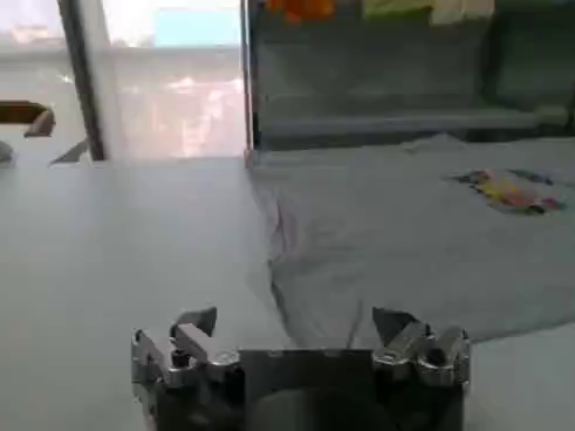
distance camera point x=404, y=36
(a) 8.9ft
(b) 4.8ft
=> (b)
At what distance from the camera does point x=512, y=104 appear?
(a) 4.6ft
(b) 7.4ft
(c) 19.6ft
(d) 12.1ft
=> (a)
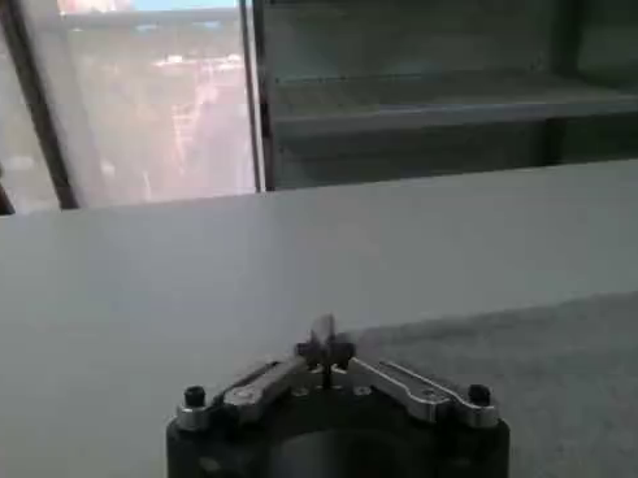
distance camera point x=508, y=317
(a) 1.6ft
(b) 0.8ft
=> (b)
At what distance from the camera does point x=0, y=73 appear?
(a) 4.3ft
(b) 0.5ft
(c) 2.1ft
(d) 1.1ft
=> (a)
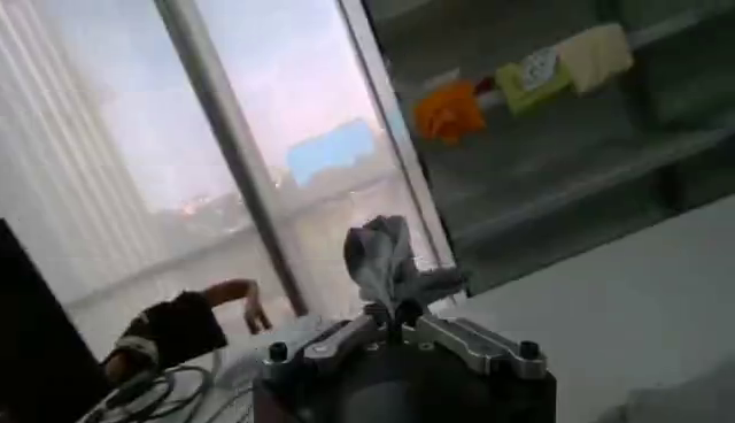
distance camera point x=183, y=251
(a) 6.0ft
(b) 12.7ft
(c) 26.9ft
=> (a)
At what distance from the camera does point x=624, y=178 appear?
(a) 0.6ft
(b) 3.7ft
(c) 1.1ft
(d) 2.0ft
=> (b)
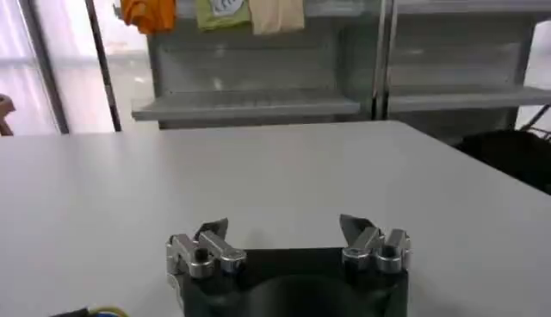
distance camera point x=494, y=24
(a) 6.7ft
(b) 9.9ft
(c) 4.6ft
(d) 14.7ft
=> (c)
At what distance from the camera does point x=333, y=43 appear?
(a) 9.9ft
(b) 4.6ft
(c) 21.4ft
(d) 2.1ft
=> (b)
